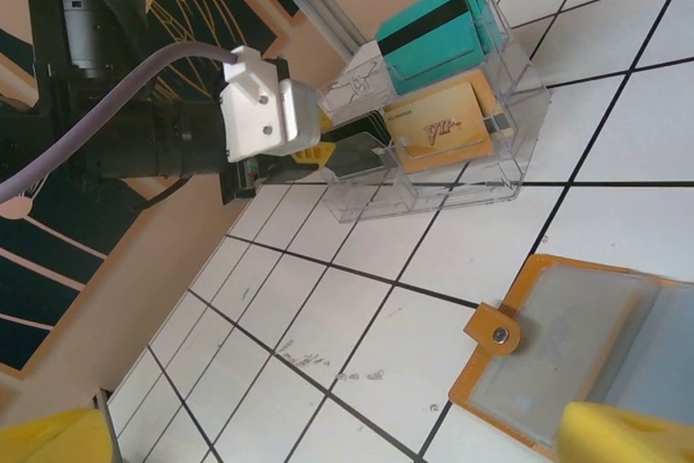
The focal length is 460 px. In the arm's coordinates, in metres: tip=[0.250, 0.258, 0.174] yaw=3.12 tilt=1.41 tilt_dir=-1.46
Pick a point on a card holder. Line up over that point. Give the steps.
Card holder: at (561, 344)
Going straight down, the gripper lands: below the image
Offset right in the image: about 0.027 m
Offset up in the image: about 0.105 m
Image right, in the arm's axes = (cos(yaw), sin(yaw)) = (cos(3.12), sin(3.12)) = (-1.000, 0.022)
Image up, in the arm's axes = (-sin(yaw), cos(yaw)) = (-0.022, -1.000)
Move = offset right * image right + offset up * image up = 0.027 * (-1.000, 0.022) + 0.105 * (-0.022, -1.000) = (-0.029, -0.104) m
New position = tip + move = (0.250, 0.258) + (-0.029, -0.104) = (0.221, 0.154) m
Distance to move = sqrt((-0.029)^2 + (-0.104)^2) = 0.108 m
Already lined up (within 0.02 m)? 0.108 >= 0.02, so no
